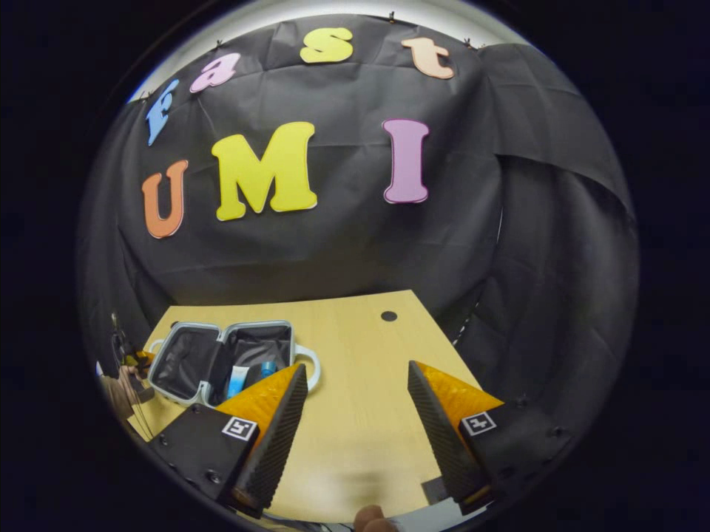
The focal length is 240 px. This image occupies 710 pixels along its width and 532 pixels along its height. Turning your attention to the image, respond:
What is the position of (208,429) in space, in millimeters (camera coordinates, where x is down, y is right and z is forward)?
(71, -58, 59)

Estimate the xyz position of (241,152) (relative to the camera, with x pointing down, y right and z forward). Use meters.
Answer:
(-0.431, -0.363, 0.650)

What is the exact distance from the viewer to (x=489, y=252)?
0.979 meters

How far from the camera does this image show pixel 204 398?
1.271 ft

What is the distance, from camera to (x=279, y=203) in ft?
2.410

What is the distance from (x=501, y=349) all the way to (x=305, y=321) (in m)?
0.919

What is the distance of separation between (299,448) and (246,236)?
72.9cm

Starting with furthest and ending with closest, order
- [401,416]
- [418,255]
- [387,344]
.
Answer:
1. [418,255]
2. [387,344]
3. [401,416]

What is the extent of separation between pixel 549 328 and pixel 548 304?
0.111 meters

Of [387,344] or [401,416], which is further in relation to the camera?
[387,344]

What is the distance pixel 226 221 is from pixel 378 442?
33.58 inches

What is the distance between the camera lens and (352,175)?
0.727m

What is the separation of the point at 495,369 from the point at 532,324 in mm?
356

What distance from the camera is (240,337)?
2.126ft

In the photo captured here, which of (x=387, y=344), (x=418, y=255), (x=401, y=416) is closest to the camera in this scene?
(x=401, y=416)

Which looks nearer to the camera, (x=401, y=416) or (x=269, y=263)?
(x=401, y=416)

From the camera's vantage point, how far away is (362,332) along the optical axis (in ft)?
2.419

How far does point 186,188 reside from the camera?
0.656 meters

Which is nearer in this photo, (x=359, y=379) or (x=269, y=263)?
(x=359, y=379)

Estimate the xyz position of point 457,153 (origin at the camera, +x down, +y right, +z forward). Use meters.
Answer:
(-0.497, 0.385, 0.776)

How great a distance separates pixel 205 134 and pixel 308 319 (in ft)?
2.772

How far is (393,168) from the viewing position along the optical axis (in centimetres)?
73.7

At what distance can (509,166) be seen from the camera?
2.642 ft
